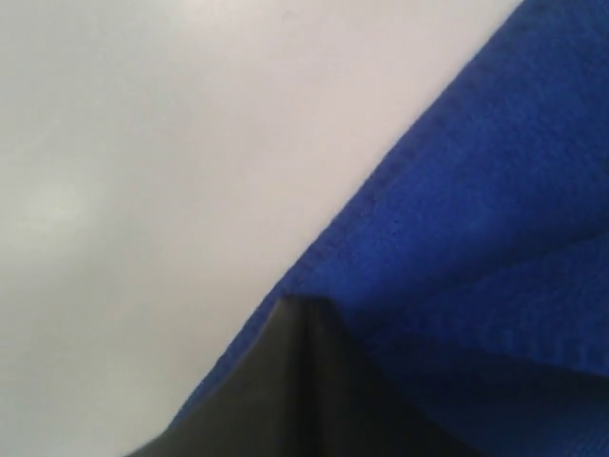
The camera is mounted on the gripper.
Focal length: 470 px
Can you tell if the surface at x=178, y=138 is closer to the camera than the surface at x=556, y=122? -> No
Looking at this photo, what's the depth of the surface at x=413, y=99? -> 0.106 meters
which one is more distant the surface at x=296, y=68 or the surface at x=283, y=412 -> The surface at x=296, y=68
